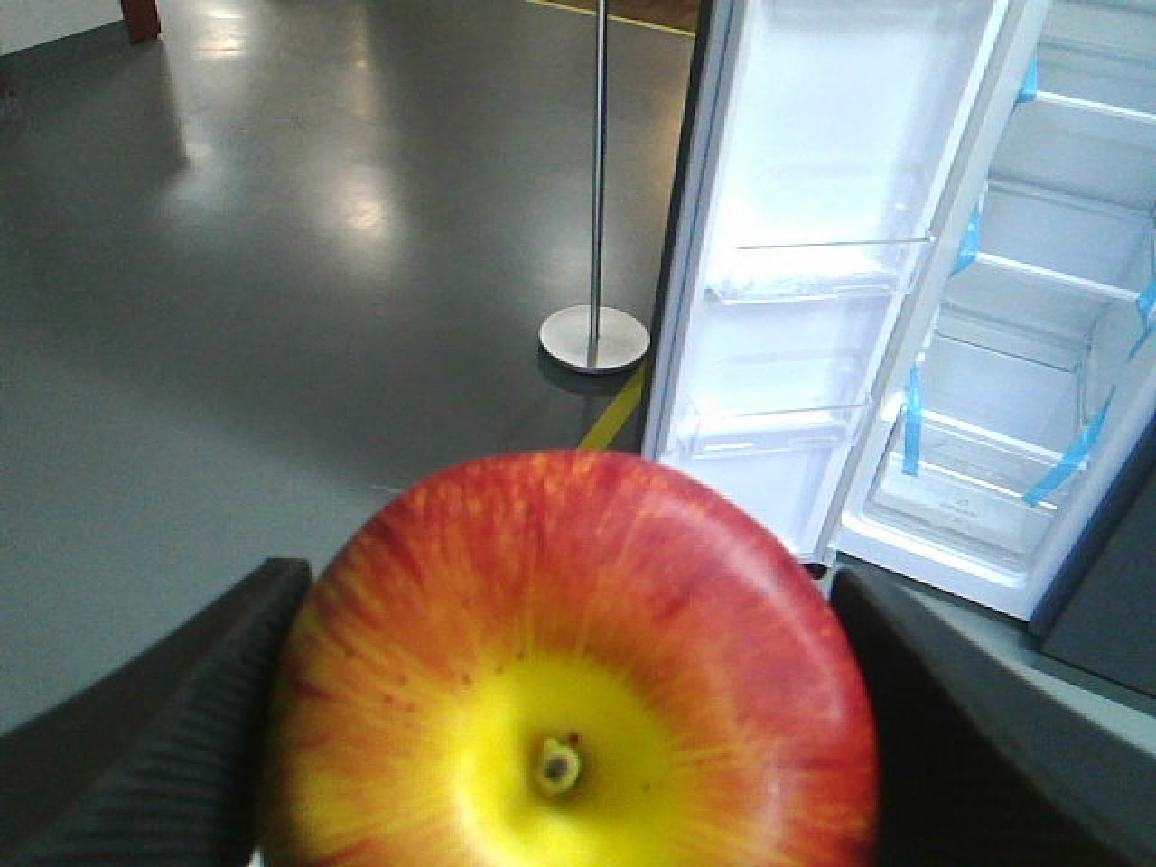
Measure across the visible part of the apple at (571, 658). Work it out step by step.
Actual span ≈ 6.0 cm
Opposite edges: (284, 658), (853, 658)
Span in the image = 853 - 284 = 569 px
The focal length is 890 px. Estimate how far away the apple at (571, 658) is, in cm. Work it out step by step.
Depth = focal length · actual span / span in the image = 890 · 6.0 / 569 = 9.4 cm
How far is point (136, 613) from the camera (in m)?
1.530
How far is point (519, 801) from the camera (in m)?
0.088
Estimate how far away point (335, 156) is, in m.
2.996
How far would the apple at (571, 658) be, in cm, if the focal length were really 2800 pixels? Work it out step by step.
Depth = focal length · actual span / span in the image = 2800 · 6.0 / 569 = 29.5 cm
